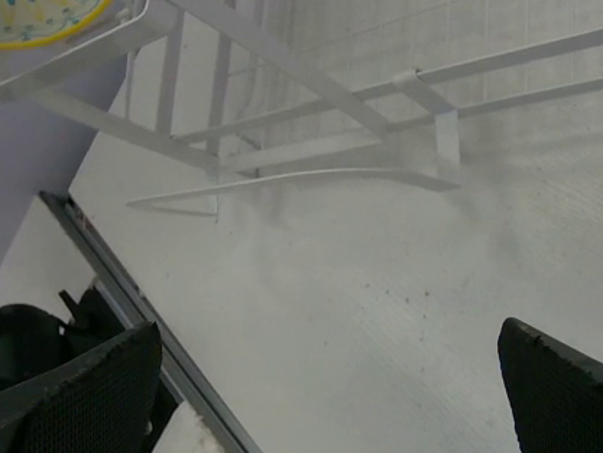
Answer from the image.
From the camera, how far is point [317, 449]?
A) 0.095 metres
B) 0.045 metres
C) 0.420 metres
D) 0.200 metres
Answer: C)
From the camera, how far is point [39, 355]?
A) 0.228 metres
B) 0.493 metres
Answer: B)
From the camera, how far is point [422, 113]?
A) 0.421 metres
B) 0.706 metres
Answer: A)
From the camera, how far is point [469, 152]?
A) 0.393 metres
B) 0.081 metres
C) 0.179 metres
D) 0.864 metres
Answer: A)
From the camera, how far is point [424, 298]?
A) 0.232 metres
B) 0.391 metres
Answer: B)
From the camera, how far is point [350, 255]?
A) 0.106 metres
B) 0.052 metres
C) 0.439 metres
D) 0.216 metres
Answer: C)
